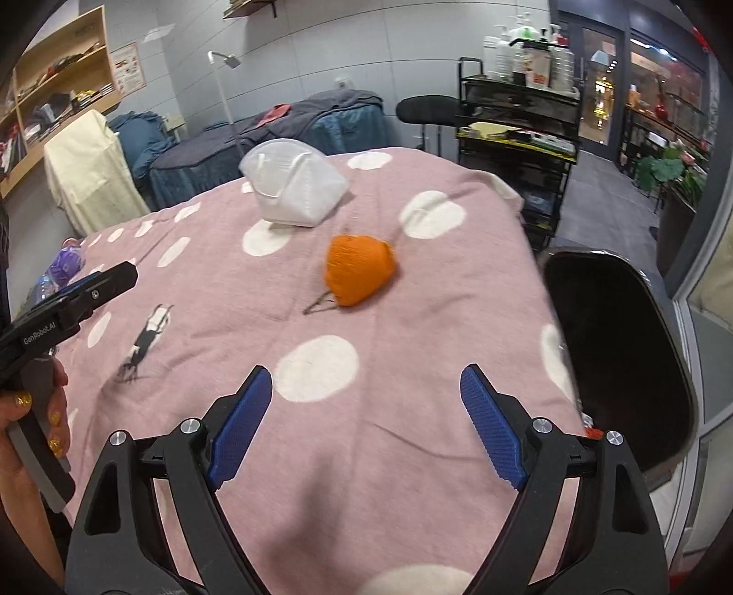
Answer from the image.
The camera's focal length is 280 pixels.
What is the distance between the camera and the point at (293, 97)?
Maybe 53.8 inches.
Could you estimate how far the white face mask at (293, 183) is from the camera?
Roughly 11.3 inches from the viewpoint.
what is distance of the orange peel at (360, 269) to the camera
Looks like 9.4 inches.
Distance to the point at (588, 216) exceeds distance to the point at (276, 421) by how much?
It's 58.0 inches deeper.
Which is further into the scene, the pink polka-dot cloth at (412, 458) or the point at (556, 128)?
Probably the point at (556, 128).
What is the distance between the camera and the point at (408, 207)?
Maybe 10.9 inches.
